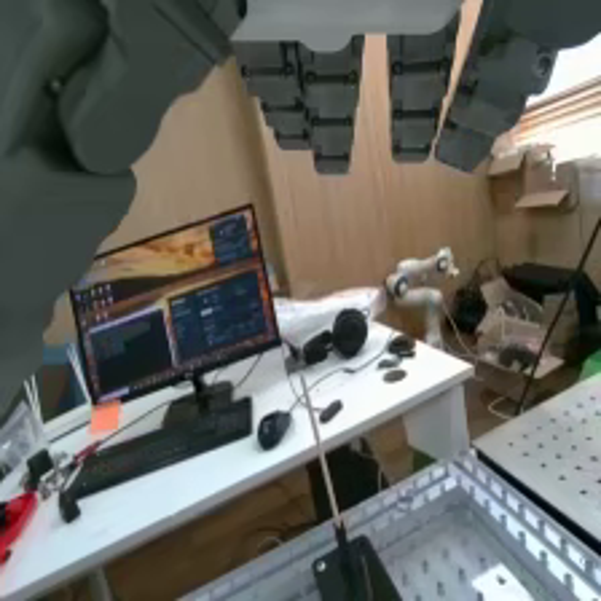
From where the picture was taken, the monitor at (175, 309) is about 104.3 cm away.
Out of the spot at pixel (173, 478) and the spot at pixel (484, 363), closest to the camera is the spot at pixel (173, 478).
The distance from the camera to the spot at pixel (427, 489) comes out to 46.7 cm.
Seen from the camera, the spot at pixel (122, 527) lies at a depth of 69.4 cm.
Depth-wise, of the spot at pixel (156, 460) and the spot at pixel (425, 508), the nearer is the spot at pixel (425, 508).
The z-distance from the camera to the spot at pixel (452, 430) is 84.3 cm.
